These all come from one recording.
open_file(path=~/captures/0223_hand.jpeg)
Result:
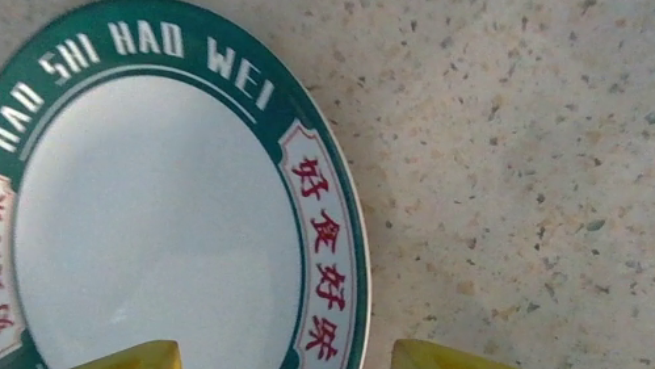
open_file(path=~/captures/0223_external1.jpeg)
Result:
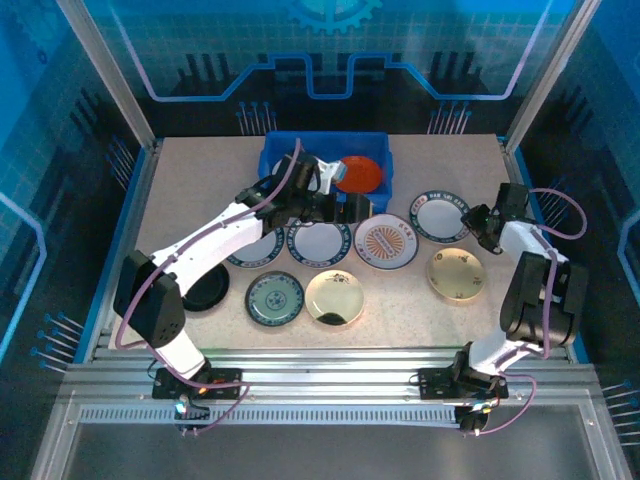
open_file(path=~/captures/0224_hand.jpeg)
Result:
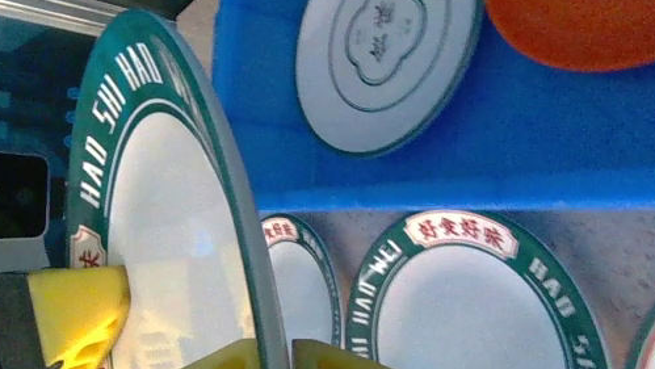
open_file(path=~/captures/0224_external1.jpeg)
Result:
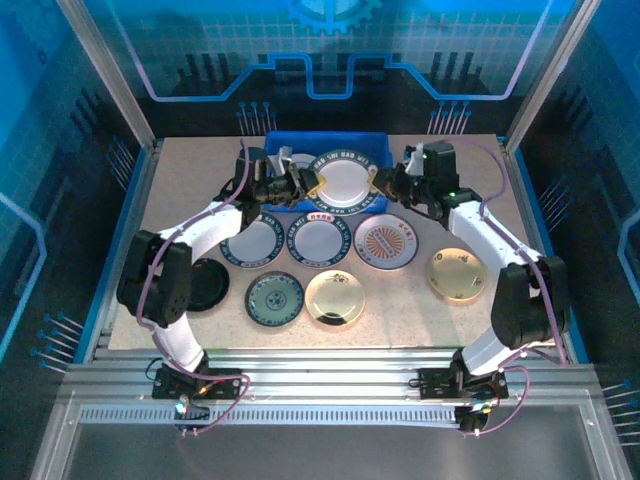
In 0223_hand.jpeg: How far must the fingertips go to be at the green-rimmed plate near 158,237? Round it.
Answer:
4 inches.
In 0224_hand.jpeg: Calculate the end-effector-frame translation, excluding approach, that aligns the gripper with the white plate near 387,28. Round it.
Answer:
Right: 3 inches / up: 0 inches.
